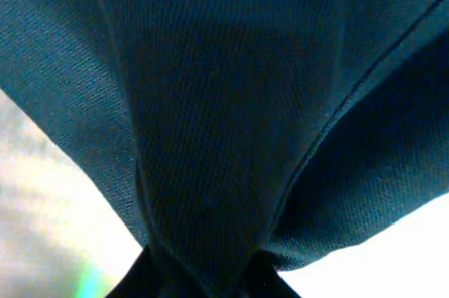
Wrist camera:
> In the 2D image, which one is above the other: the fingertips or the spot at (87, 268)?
The fingertips
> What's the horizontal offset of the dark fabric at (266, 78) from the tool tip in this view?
Right by 2.0cm
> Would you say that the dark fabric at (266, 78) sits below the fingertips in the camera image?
No
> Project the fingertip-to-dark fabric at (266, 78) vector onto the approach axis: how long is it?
1.8cm
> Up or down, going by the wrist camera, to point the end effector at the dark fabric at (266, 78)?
Up
